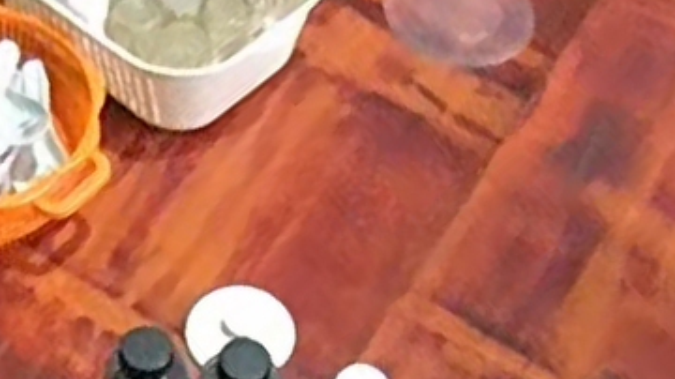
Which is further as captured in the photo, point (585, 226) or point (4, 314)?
point (585, 226)

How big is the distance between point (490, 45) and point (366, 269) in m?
0.303

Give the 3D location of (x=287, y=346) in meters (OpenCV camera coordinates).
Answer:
(-0.039, 0.121, 0.873)

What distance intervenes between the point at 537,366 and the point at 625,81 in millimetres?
352

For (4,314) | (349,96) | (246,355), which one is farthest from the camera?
(349,96)

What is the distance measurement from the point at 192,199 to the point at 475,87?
300 millimetres

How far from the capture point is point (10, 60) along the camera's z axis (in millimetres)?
914

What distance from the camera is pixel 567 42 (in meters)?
1.120

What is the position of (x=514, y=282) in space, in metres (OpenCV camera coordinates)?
(0.141, 0.074, 0.910)

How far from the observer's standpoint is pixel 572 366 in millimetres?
858

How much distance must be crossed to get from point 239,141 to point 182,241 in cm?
11.5

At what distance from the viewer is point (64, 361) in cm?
83.3

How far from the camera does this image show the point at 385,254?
0.931 meters

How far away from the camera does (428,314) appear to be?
2.896 feet

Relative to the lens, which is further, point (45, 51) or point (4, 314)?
point (45, 51)

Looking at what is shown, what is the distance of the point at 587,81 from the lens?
3.560 feet

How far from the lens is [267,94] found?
1.026 meters

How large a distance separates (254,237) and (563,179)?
0.277 m

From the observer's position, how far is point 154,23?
3.188 ft

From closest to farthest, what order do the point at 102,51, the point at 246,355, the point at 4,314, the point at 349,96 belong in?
the point at 246,355
the point at 4,314
the point at 102,51
the point at 349,96

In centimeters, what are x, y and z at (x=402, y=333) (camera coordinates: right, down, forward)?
(5.0, 11.1, 87.4)

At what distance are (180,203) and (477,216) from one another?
24.7 cm

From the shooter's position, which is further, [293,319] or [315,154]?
[315,154]
